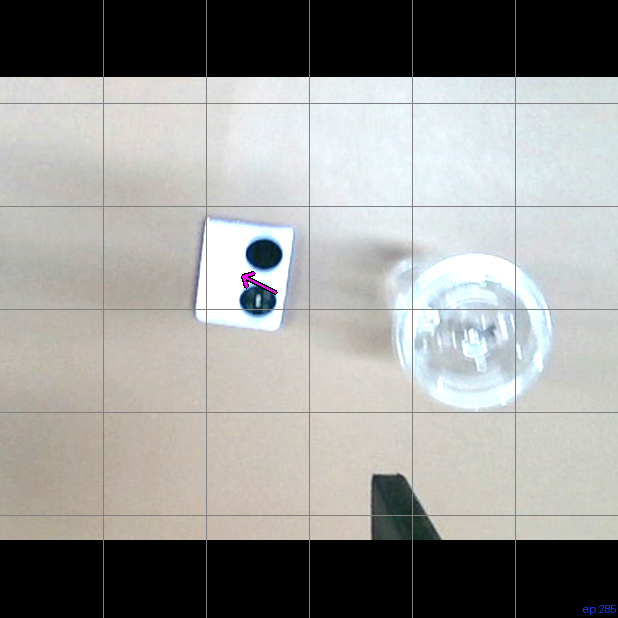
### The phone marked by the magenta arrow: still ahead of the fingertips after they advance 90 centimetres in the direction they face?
no

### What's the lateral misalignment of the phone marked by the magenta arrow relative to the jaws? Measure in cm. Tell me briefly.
Looks like 3.2 centimetres to the right.

